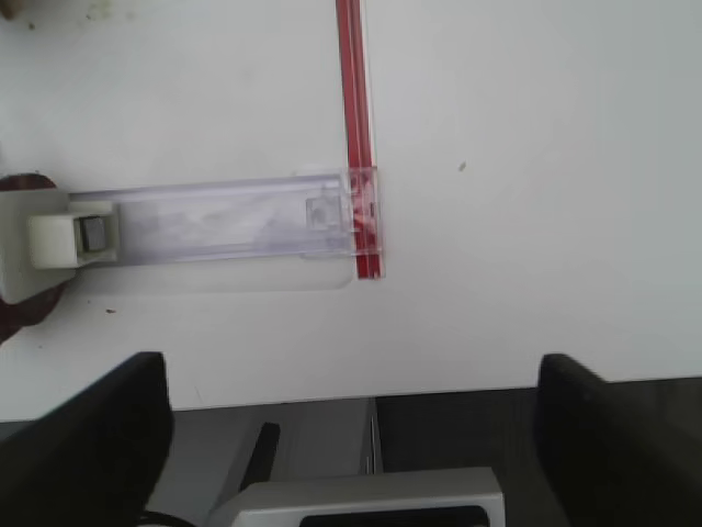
distance camera the spot at pixel [200, 354]
Give it in mm.
~246 mm
The spot at pixel [623, 382] is how far from the camera? Give it in mm.
~249 mm
the spot at pixel [429, 119] further than 100 mm from cam
(Y/N)
Y
Is the spot at pixel [314, 452] at less than 600 mm from the camera? (Y/N)
Y
